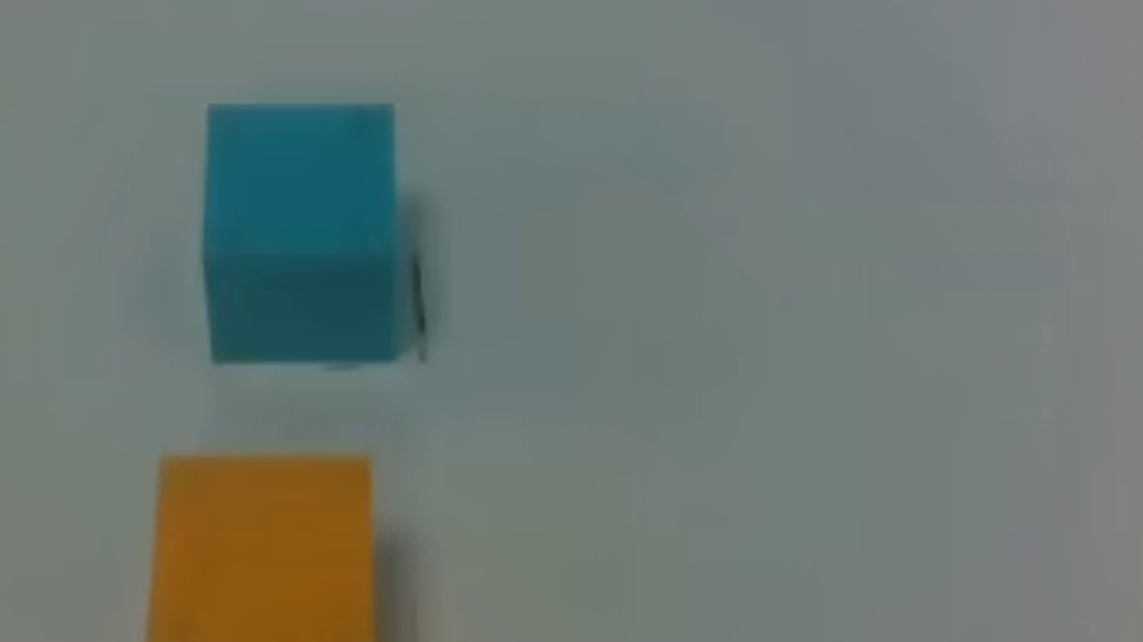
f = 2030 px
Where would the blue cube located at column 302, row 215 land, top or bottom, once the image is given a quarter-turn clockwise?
top
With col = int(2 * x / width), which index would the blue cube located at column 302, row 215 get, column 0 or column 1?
column 0
